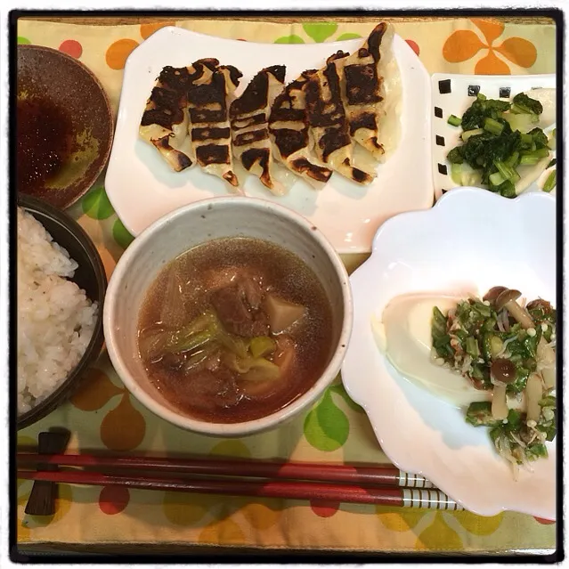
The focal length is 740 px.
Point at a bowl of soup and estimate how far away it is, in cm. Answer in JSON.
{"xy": [228, 316], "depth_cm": 33.6}
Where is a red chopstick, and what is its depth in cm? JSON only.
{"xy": [260, 488], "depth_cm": 37.5}
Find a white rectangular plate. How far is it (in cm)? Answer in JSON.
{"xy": [324, 207], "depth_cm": 41.9}
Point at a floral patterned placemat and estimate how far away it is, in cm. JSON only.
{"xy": [298, 437], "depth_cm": 39.0}
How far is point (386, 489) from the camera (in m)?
0.376
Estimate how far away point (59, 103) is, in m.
0.437
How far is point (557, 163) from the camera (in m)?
0.435
